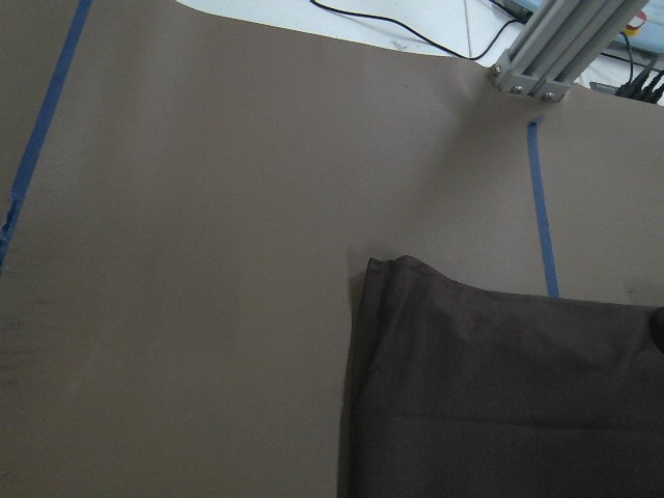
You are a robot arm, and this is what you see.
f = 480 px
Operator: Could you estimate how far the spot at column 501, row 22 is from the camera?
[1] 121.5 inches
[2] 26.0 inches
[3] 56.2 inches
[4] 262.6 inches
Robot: [2] 26.0 inches
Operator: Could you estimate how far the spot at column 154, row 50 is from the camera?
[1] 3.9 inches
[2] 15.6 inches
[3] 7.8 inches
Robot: [2] 15.6 inches
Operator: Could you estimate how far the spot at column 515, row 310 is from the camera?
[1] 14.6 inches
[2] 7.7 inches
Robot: [1] 14.6 inches
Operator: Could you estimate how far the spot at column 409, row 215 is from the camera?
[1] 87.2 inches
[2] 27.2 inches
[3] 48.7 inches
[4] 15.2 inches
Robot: [4] 15.2 inches
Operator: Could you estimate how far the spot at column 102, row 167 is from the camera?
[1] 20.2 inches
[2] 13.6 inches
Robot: [2] 13.6 inches
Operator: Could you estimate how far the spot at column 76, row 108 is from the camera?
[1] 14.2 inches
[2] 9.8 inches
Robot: [1] 14.2 inches
